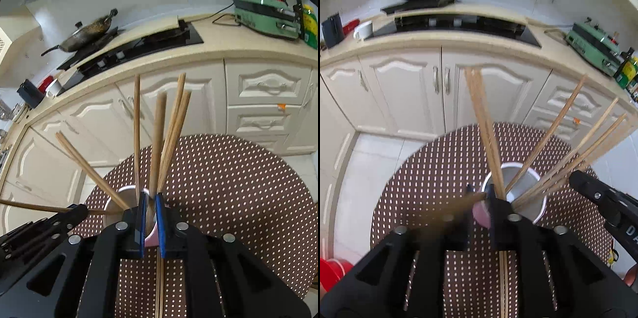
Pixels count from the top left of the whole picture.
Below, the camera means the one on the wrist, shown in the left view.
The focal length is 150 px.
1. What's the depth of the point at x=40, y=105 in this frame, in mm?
750 mm
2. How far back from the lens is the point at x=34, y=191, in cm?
78.9 cm
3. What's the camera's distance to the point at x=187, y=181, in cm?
28.5 cm
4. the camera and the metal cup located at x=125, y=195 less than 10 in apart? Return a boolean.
True
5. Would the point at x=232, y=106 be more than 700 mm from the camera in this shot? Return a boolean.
False
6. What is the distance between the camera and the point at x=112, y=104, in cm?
61.2 cm
